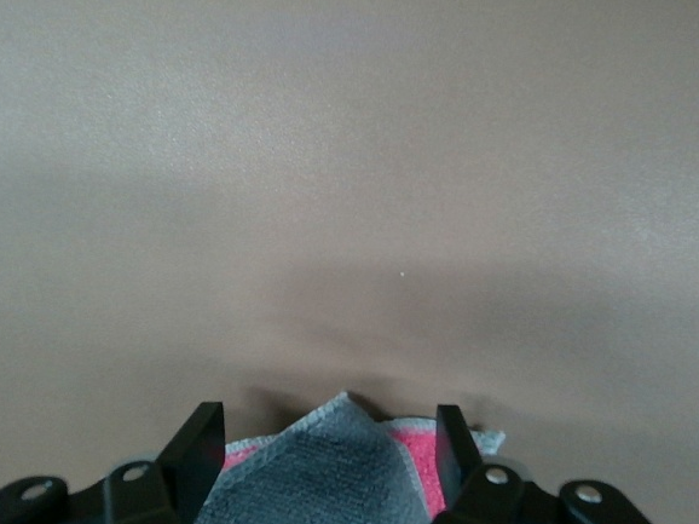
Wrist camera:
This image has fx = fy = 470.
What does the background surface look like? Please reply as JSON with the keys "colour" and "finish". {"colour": "greyish beige", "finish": "smooth with a slight sheen"}
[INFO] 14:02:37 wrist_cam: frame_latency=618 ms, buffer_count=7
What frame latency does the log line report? The log line reports a frame latency of 618 ms.
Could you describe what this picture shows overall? A plain, slightly shiny greyish-beige surface fills most of the view. At the bottom edge, a folded blue-grey and pink cloth sits between two black gripper fingers with visible screws or bolts. Soft shadows fall across the surface near the cloth.
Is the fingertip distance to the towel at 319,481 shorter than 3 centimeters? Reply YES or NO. YES
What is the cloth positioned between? The cloth is between the two black gripper fingers at the bottom of the view.
